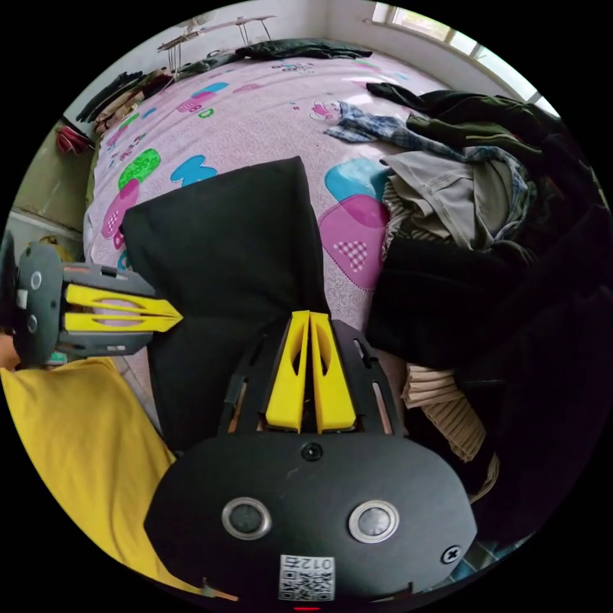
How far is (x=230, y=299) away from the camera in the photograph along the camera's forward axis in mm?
189

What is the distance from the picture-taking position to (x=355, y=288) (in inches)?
9.36

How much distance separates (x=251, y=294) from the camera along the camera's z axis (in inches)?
7.51

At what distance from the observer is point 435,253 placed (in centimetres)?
17.8

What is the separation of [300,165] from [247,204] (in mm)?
91

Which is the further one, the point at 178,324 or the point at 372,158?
the point at 372,158

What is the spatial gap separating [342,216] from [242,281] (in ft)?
0.566

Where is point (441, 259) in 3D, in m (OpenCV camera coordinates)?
(0.162, -0.065, 0.174)

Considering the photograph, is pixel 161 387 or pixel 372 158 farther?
pixel 372 158

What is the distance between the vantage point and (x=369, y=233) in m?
0.241

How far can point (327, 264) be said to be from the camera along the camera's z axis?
0.775 feet

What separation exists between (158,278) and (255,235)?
5.59 inches

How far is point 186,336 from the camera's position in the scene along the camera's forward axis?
0.597 feet

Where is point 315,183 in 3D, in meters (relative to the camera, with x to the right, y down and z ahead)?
(0.011, -0.204, 0.238)

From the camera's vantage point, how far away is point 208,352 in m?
0.183

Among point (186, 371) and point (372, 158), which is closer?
point (186, 371)

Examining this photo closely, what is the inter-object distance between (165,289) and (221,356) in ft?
0.377

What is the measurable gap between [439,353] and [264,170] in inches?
13.08

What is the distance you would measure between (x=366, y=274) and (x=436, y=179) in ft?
0.644

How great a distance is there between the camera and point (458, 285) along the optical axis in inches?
6.54

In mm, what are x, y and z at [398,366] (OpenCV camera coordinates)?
(135, 79, 238)
